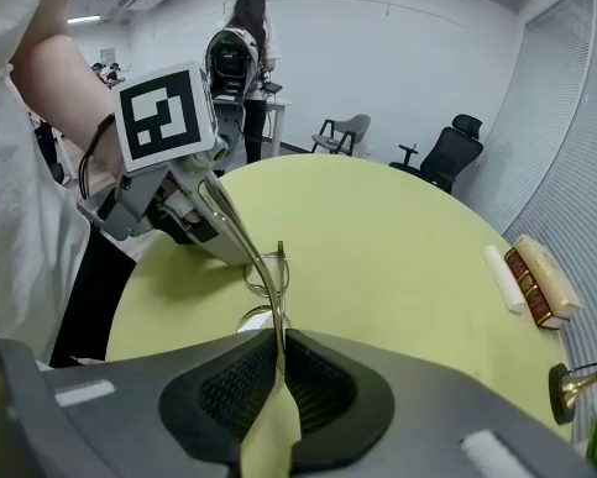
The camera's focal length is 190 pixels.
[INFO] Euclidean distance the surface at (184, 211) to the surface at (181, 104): 3.2 inches.
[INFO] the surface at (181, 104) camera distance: 3.4 inches.
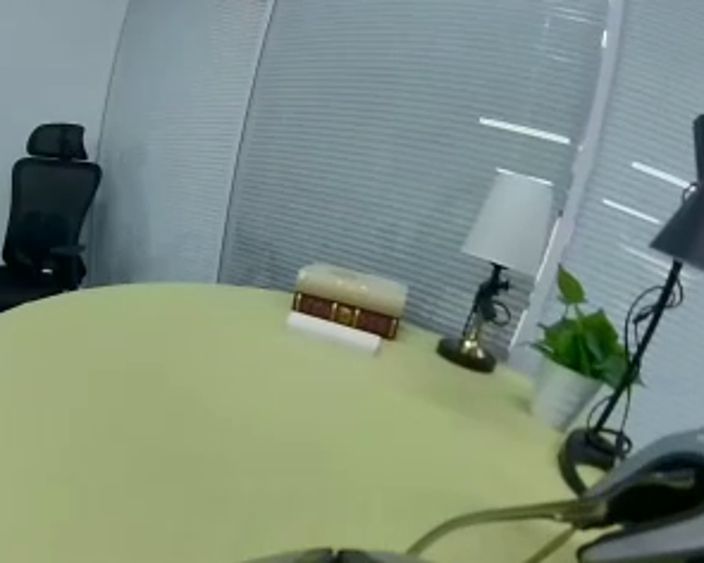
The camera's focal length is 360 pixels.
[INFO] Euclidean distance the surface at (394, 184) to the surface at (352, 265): 10.7 inches.
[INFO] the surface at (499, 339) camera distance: 37.1 inches.
